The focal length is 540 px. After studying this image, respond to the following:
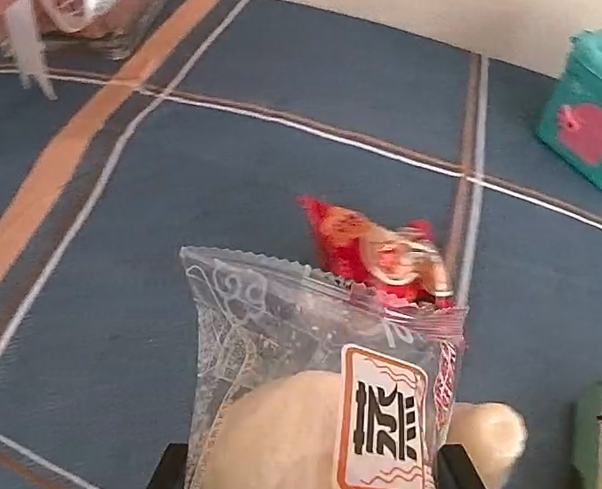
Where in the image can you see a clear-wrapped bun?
(314, 480)

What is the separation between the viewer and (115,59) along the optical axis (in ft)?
1.138

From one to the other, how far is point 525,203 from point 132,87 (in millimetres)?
255

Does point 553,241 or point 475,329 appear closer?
point 475,329

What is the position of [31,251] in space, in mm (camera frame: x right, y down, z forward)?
(-135, 0, 248)

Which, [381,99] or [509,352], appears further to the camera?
[381,99]

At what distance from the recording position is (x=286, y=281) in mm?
110

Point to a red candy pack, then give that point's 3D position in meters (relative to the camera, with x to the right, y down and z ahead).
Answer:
(384, 253), at (0.033, 0.003, 0.211)

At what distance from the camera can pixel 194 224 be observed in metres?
0.266

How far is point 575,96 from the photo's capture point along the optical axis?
31.2 cm

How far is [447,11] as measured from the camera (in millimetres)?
396

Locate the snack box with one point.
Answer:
(598,419)

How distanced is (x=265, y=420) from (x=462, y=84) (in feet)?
1.127

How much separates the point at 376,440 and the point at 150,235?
19.5cm

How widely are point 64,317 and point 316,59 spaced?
9.61 inches

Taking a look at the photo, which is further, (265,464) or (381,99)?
(381,99)

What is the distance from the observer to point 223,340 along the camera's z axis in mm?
107

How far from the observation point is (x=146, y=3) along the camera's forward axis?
37.4 centimetres

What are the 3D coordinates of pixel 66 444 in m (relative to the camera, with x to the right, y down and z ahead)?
(-0.098, 0.080, 0.196)

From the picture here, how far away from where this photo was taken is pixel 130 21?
0.362m
